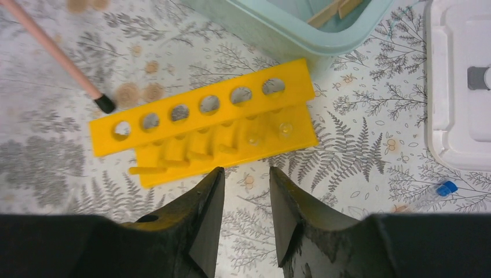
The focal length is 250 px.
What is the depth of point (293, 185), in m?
0.113
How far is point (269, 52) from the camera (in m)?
0.306
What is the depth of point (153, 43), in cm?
35.9
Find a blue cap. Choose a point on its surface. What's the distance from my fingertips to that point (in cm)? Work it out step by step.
Where the fingertips would meet: at (246, 172), depth ≈ 14.9 cm
Blue cap: at (447, 188), depth ≈ 27.6 cm
Forward = object depth − fingertip depth = 27.6 − 14.9 = 12.7 cm
Right of the fingertips ≈ 22.3 cm
Down from the fingertips ≈ 3.4 cm
Straight-line distance = √(forward² + right² + down²) = √(12.7² + 22.3² + 3.4²) = 25.9 cm
